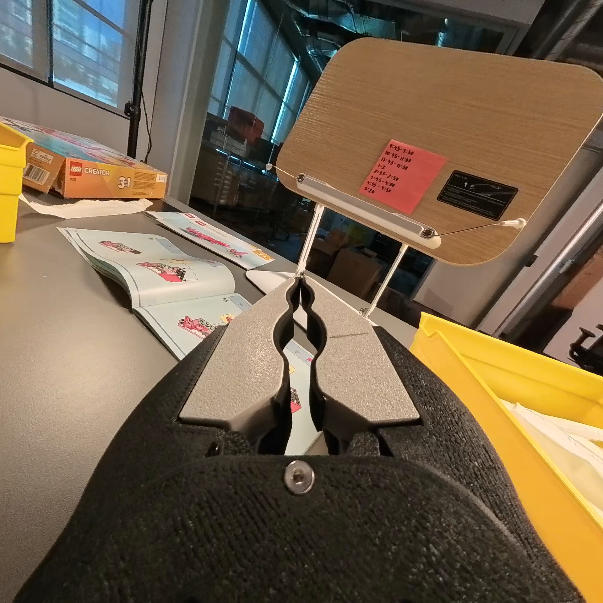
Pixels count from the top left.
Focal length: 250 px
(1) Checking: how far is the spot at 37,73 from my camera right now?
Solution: approximately 2.117m
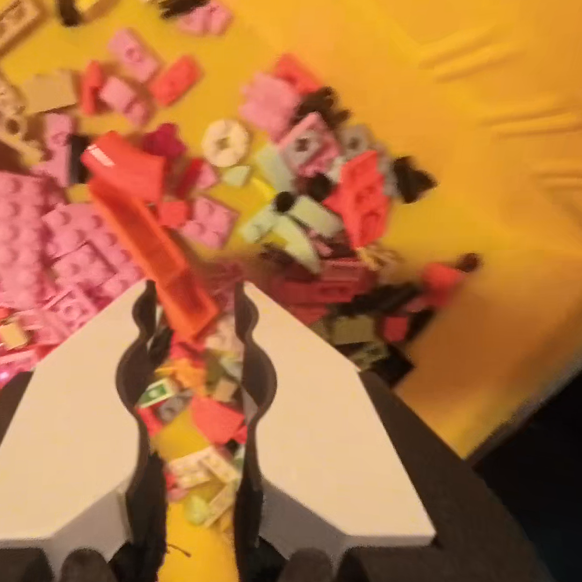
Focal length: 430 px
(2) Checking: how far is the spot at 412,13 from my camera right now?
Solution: approximately 0.113m
